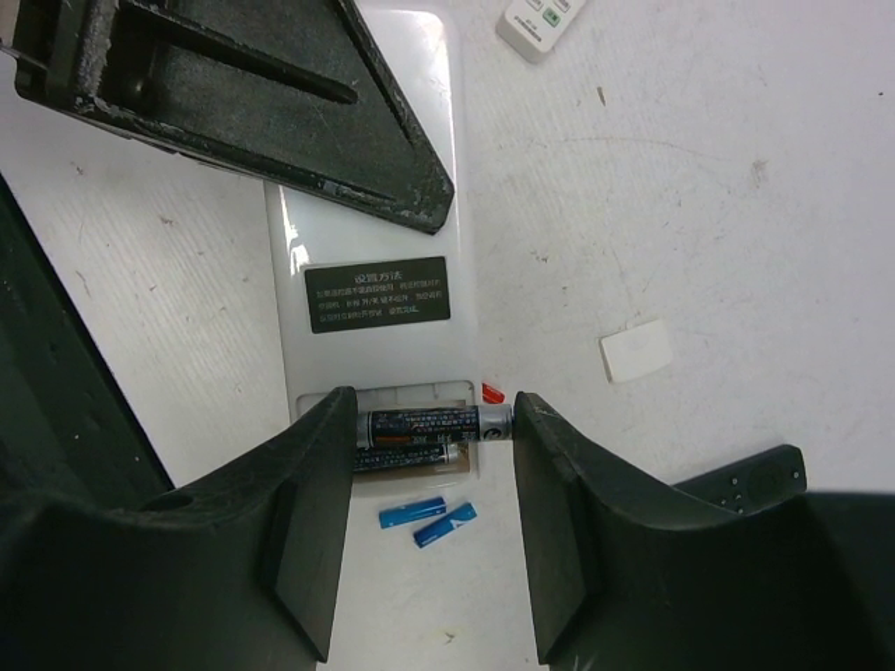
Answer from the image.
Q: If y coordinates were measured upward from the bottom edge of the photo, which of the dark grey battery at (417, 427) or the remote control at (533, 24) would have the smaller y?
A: the dark grey battery
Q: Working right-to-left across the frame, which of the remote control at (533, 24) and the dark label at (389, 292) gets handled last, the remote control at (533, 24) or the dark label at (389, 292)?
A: the dark label
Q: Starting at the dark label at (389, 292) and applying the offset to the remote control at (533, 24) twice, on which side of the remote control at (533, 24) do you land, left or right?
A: right
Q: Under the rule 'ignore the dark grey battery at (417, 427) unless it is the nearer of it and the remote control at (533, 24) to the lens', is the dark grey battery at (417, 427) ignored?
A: no
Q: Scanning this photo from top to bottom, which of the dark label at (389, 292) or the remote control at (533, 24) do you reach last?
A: the dark label
